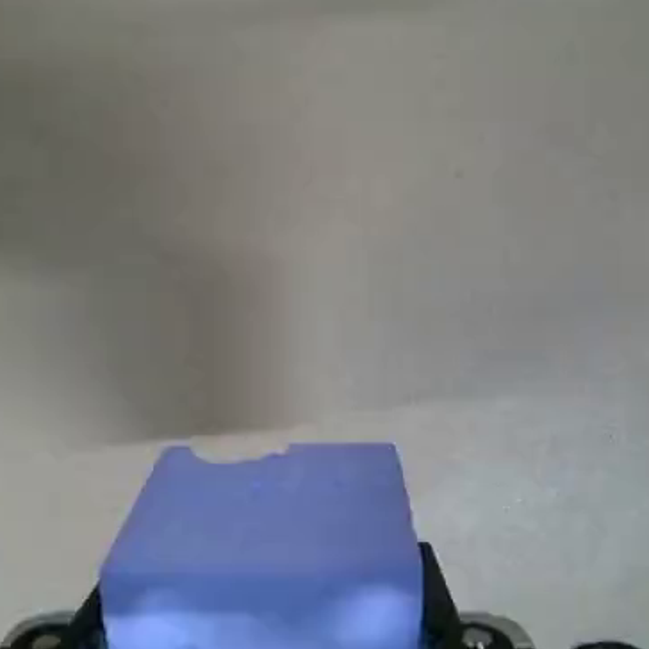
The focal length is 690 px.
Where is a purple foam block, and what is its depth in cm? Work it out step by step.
Pixel: (259, 580)
Edge pixels: (102, 596), (419, 596)
Span in the image = 419 - 102 = 317 px
Actual span ≈ 5.5 cm
Distance from the camera = focal length * actual span / span in the image = 690 * 5.5 / 317 = 12.0 cm
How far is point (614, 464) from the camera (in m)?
0.262
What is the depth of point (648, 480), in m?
0.265
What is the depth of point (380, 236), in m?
0.236
